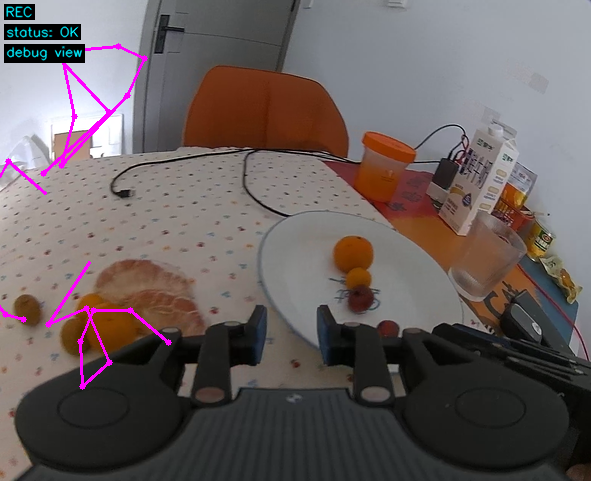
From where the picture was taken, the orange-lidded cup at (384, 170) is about 458 mm away.
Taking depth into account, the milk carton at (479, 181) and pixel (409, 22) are 793 mm apart.
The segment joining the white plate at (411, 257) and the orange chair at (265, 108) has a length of 607 mm.
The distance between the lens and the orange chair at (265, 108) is 724 mm.
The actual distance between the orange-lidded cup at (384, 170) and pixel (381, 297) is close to 263 mm.
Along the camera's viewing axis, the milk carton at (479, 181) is 418 mm out.
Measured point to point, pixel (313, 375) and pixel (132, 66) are 1671 mm apart.
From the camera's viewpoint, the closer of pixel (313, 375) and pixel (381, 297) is pixel (313, 375).
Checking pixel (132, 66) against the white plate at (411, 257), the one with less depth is the white plate at (411, 257).
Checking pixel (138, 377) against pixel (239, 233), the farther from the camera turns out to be pixel (239, 233).
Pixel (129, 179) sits 357 mm from the camera.
